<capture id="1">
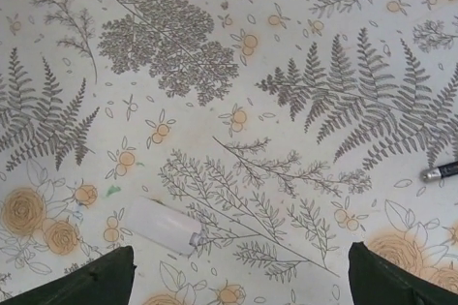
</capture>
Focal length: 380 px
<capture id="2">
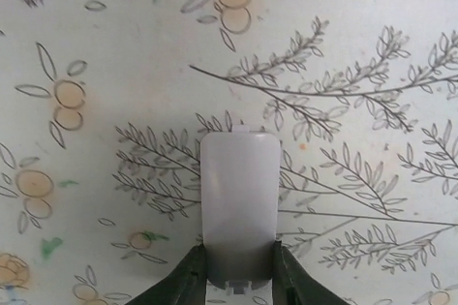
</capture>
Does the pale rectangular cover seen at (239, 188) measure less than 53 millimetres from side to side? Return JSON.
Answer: {"estimate": true}
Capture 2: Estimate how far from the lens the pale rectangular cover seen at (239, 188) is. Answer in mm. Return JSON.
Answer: {"estimate_mm": 133}
